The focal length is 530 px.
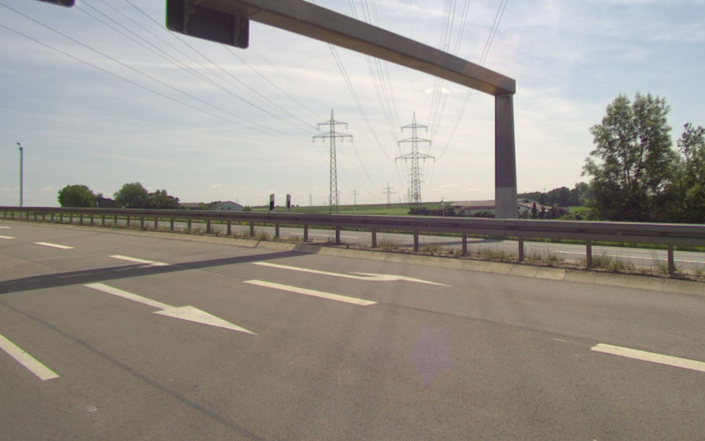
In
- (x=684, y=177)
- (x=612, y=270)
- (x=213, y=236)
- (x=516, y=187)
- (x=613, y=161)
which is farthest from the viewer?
(x=613, y=161)

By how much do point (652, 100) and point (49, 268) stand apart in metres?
36.9

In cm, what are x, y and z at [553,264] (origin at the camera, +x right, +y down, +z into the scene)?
(346, 74, 888)

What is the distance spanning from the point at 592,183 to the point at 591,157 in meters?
2.74

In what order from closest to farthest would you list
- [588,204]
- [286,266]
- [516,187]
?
[286,266] → [516,187] → [588,204]

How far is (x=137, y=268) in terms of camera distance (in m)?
11.4

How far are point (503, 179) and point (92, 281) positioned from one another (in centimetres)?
1650

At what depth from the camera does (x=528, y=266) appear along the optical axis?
8997 millimetres

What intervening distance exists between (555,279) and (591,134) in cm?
3181

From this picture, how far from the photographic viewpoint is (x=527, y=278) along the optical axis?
8.69 metres

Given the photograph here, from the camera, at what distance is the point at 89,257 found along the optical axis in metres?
13.8

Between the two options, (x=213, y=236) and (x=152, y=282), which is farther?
(x=213, y=236)

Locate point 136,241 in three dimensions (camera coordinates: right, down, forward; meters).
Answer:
(-7.22, 0.65, 18.71)

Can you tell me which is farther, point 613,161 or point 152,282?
point 613,161

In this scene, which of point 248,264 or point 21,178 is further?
point 21,178

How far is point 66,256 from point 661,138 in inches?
1461

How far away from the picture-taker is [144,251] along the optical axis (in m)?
15.2

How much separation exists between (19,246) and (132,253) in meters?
5.18

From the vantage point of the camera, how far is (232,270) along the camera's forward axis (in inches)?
420

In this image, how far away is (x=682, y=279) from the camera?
7.38 meters

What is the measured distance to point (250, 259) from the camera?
12.5m

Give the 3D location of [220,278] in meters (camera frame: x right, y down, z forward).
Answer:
(-2.31, 0.99, 9.73)

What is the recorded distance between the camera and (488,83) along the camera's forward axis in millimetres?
20126
